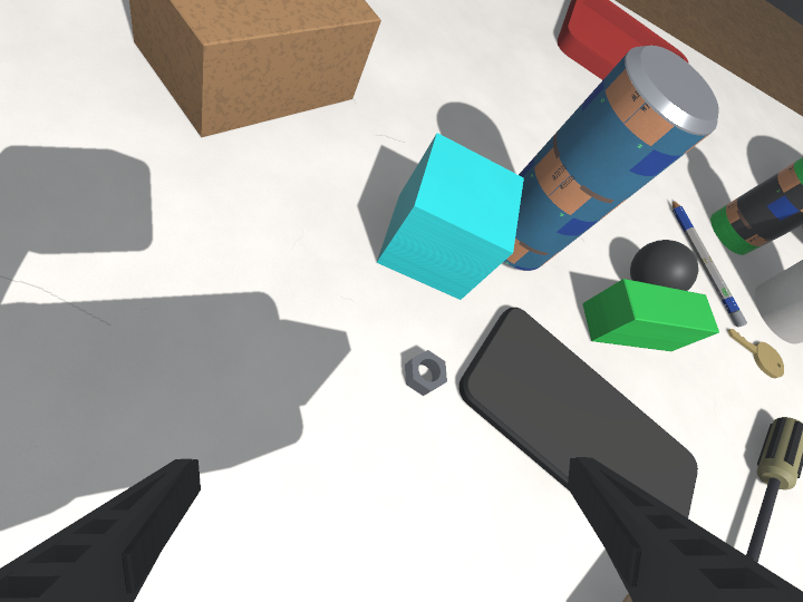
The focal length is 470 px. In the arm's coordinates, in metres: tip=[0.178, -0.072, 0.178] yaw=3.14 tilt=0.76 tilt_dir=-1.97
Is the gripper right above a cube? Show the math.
Cube: at (453, 220)
Spot straight below the gripper: (301, 502)
Error right in the picture ≈ 0.054 m
Error up in the picture ≈ 0.125 m
Picture right, in the arm's axes = (cos(yaw), sin(yaw)) = (cos(3.14), sin(3.14)) = (-1.000, 0.002)
Picture up, in the arm's axes = (-sin(yaw), cos(yaw)) = (-0.002, -1.000)
Move = error right * picture right + error up * picture up = 0.054 * (-1.000, 0.002) + 0.125 * (-0.002, -1.000) = (-0.054, -0.125) m
Target = tip + move = (0.178, -0.072) + (-0.054, -0.125) = (0.124, -0.197) m
Distance to move = sqrt((-0.054)^2 + (-0.125)^2) = 0.136 m
Lined up (within 0.02 m)? 0.136 >= 0.02, so no
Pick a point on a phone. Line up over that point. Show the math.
Phone: at (570, 411)
Spot straight below the gripper: (301, 502)
Error right in the picture ≈ 0.148 m
Error up in the picture ≈ 0.049 m
Picture right, in the arm's axes = (cos(yaw), sin(yaw)) = (cos(3.14), sin(3.14)) = (-1.000, 0.002)
Picture up, in the arm's axes = (-sin(yaw), cos(yaw)) = (-0.002, -1.000)
Move = error right * picture right + error up * picture up = 0.148 * (-1.000, 0.002) + 0.049 * (-0.002, -1.000) = (-0.148, -0.049) m
Target = tip + move = (0.178, -0.072) + (-0.148, -0.049) = (0.030, -0.121) m
Distance to move = sqrt((-0.148)^2 + (-0.049)^2) = 0.156 m
Lined up before the move (within 0.02 m)? 0.156 >= 0.02, so no
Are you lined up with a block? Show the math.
Block: at (649, 317)
Spot straight below the gripper: (301, 502)
Error right in the picture ≈ 0.194 m
Error up in the picture ≈ 0.103 m
Picture right, in the arm's axes = (cos(yaw), sin(yaw)) = (cos(3.14), sin(3.14)) = (-1.000, 0.002)
Picture up, in the arm's axes = (-sin(yaw), cos(yaw)) = (-0.002, -1.000)
Move = error right * picture right + error up * picture up = 0.194 * (-1.000, 0.002) + 0.103 * (-0.002, -1.000) = (-0.194, -0.103) m
Target = tip + move = (0.178, -0.072) + (-0.194, -0.103) = (-0.016, -0.175) m
Distance to move = sqrt((-0.194)^2 + (-0.103)^2) = 0.220 m
Lined up (within 0.02 m)? 0.220 >= 0.02, so no
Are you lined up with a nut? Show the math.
Nut: at (434, 368)
Spot straight below the gripper: (301, 502)
Error right in the picture ≈ 0.064 m
Error up in the picture ≈ 0.066 m
Picture right, in the arm's axes = (cos(yaw), sin(yaw)) = (cos(3.14), sin(3.14)) = (-1.000, 0.002)
Picture up, in the arm's axes = (-sin(yaw), cos(yaw)) = (-0.002, -1.000)
Move = error right * picture right + error up * picture up = 0.064 * (-1.000, 0.002) + 0.066 * (-0.002, -1.000) = (-0.064, -0.066) m
Target = tip + move = (0.178, -0.072) + (-0.064, -0.066) = (0.114, -0.138) m
Distance to move = sqrt((-0.064)^2 + (-0.066)^2) = 0.092 m
Lined up (within 0.02 m)? 0.092 >= 0.02, so no
